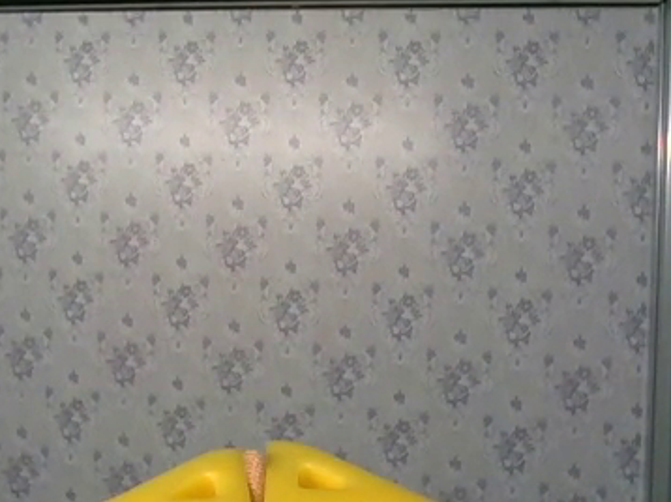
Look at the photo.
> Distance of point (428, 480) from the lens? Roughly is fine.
Approximately 78 cm
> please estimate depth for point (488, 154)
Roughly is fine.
Approximately 76 cm
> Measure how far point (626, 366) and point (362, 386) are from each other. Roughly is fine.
Approximately 26 cm
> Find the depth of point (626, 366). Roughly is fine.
Approximately 77 cm
